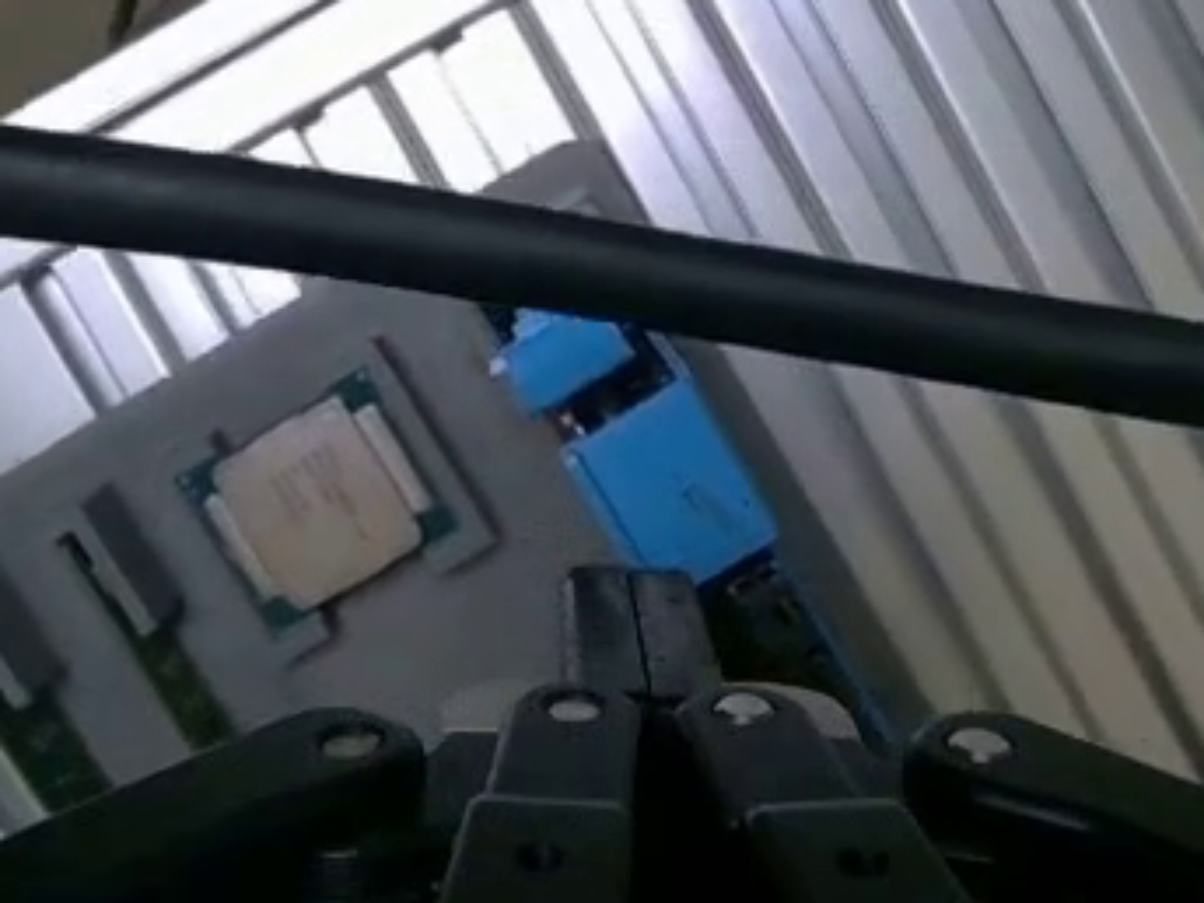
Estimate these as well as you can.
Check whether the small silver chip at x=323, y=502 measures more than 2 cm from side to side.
Yep.
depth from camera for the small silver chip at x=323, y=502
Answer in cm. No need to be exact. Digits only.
33
